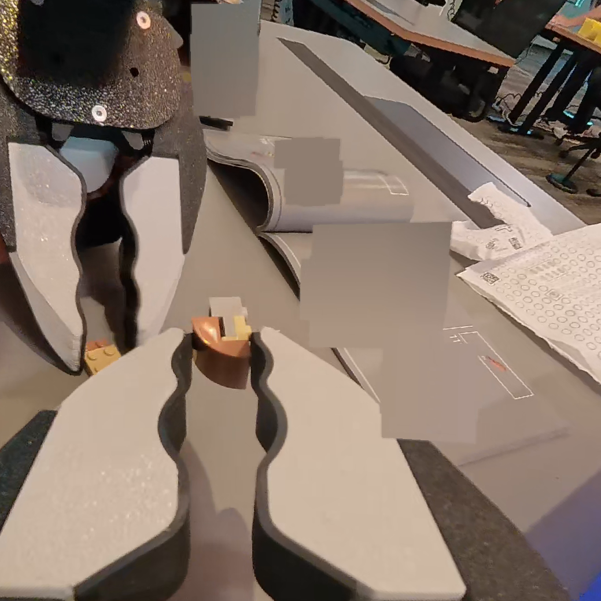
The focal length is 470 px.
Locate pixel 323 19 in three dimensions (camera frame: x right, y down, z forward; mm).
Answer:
(80, -1608, 3098)

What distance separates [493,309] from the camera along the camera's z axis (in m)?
0.380

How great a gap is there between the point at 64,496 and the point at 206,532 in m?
0.113

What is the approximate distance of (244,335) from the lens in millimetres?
135

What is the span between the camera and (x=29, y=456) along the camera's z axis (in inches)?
2.86

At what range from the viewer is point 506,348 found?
0.346 meters

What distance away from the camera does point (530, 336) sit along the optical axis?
371 mm

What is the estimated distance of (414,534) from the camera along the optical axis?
0.070 m

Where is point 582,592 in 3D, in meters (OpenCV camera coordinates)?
(0.122, 0.131, 0.212)

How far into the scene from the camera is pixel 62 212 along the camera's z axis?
18.1 centimetres

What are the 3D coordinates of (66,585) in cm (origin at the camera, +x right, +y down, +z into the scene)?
(-3.1, 3.8, 5.3)

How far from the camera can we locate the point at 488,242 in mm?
410

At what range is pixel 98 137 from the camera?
19.9cm
